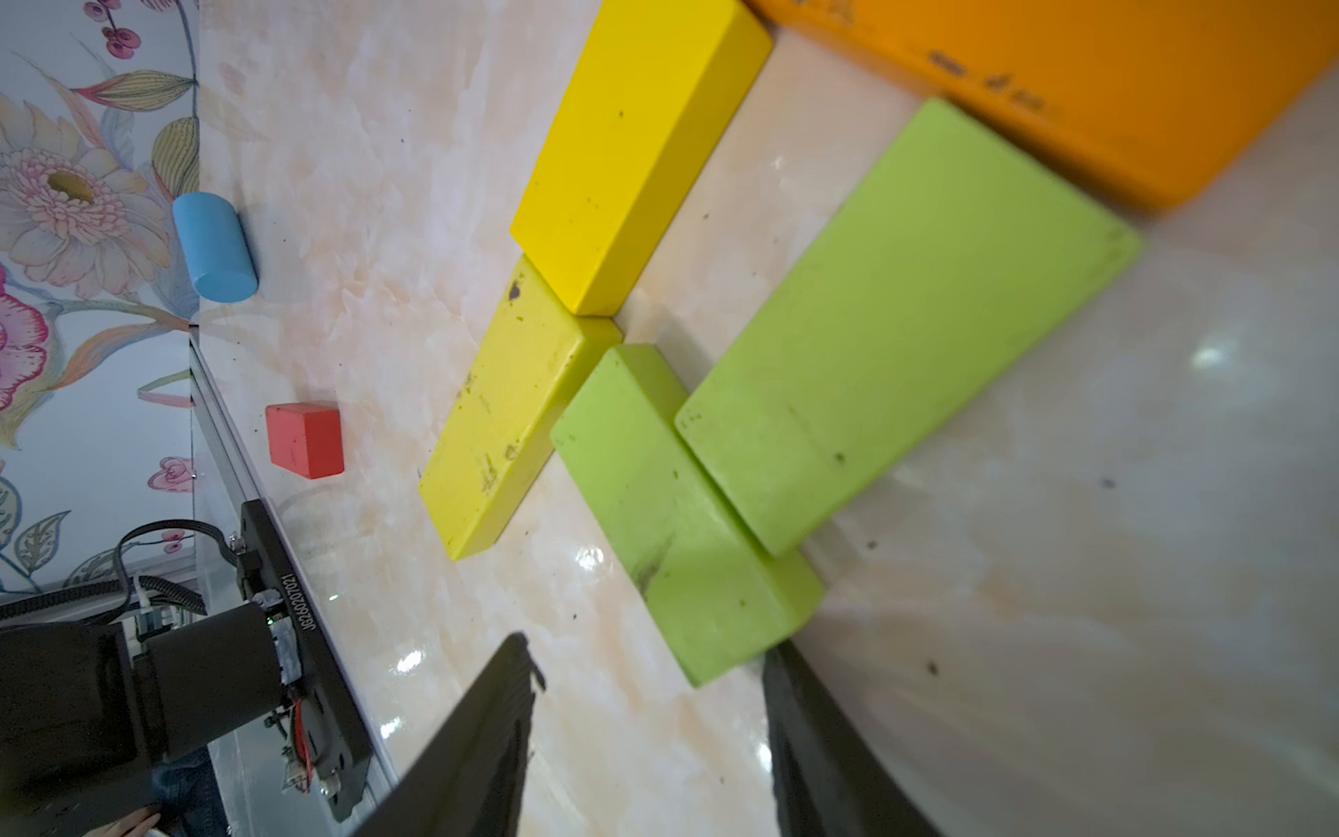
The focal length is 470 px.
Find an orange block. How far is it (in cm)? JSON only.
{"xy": [1137, 91], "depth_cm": 5.0}
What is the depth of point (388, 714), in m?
0.224
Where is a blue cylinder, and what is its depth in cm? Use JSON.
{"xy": [220, 268], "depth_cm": 26.8}
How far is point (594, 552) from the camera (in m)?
0.127
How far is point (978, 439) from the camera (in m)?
0.073
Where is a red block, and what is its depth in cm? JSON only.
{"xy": [304, 440], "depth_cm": 22.0}
